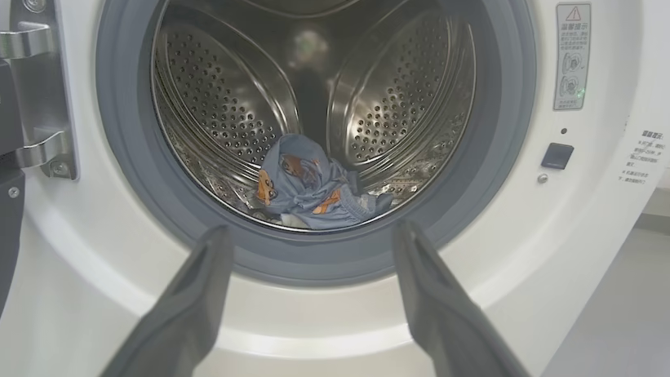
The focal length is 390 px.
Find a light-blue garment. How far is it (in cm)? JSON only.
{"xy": [308, 186], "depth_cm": 44.8}
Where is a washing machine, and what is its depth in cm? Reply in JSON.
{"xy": [112, 27], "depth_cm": 25.2}
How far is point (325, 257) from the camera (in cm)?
37.0
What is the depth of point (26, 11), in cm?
23.9
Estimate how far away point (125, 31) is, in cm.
25.3
